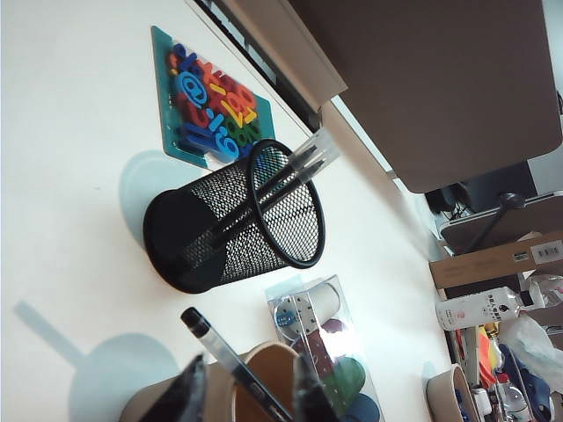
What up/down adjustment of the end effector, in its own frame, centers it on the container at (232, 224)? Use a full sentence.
The up/down move of the end effector in its own frame that lines it up with the container at (232, 224) is 45 mm down.

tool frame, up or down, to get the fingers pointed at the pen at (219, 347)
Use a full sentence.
In the gripper's frame, pointing straight at the pen at (219, 347) requires the gripper to move down.

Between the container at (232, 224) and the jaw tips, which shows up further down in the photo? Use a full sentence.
The jaw tips are further down in the photo.

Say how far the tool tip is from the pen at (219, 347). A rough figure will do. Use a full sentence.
Measured at the fingertips, my distance to the pen at (219, 347) is 75 mm.

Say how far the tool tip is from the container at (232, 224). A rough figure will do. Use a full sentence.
Measured at the fingertips, my distance to the container at (232, 224) is 154 mm.

